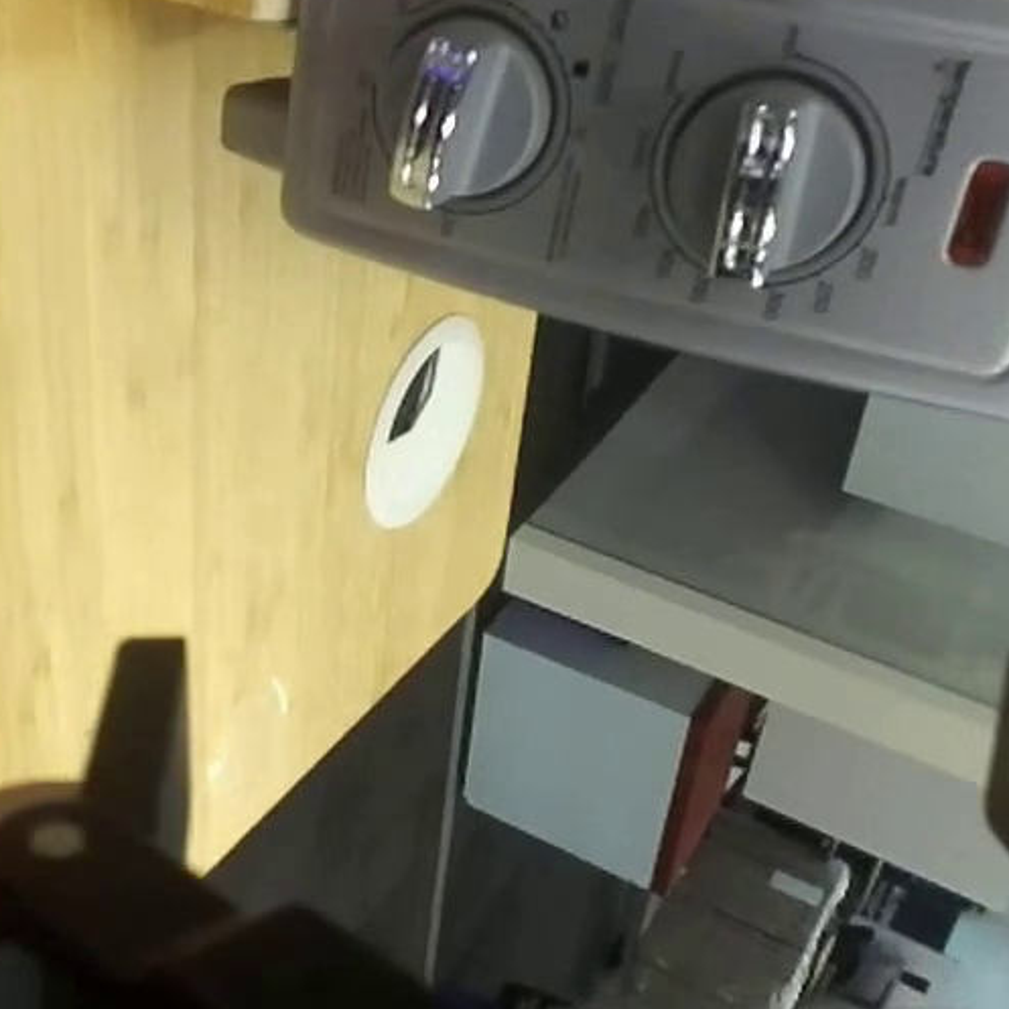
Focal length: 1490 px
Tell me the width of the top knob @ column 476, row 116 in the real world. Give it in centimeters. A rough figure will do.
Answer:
3
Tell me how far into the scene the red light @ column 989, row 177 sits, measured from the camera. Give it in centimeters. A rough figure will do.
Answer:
27
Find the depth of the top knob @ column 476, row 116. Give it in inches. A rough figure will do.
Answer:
11
